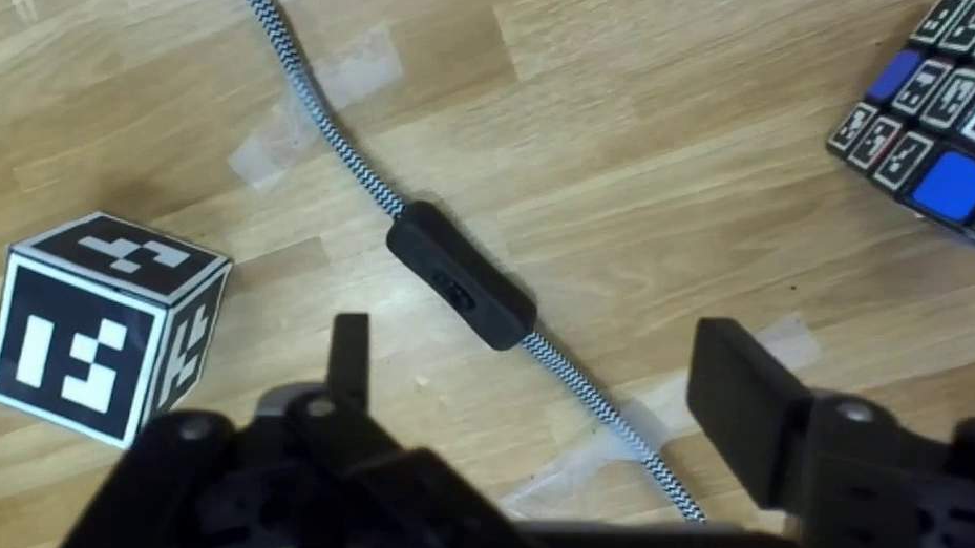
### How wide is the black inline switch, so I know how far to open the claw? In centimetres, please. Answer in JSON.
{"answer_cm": 1.9}

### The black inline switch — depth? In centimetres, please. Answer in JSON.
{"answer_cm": 25.5}

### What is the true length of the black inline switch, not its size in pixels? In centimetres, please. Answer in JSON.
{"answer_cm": 5.8}

